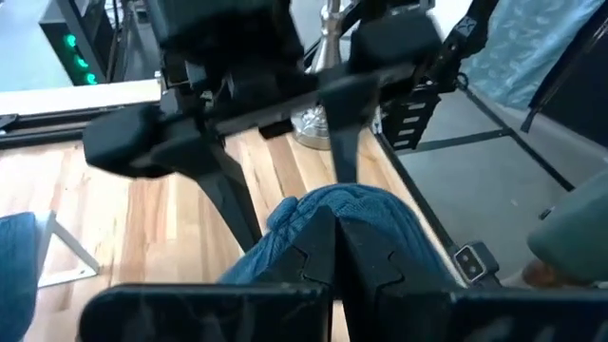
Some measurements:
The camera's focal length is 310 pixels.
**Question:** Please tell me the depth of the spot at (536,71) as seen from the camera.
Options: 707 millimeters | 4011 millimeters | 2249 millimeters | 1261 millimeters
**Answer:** 2249 millimeters

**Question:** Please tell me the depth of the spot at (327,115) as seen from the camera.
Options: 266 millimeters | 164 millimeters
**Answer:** 164 millimeters

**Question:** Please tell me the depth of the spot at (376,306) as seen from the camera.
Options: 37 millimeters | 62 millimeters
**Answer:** 62 millimeters

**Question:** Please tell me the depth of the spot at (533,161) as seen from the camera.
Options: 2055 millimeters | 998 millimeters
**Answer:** 2055 millimeters

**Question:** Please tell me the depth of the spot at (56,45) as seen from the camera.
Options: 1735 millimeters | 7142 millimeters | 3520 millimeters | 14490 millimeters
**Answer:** 1735 millimeters

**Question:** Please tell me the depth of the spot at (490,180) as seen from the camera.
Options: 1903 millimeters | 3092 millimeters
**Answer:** 1903 millimeters

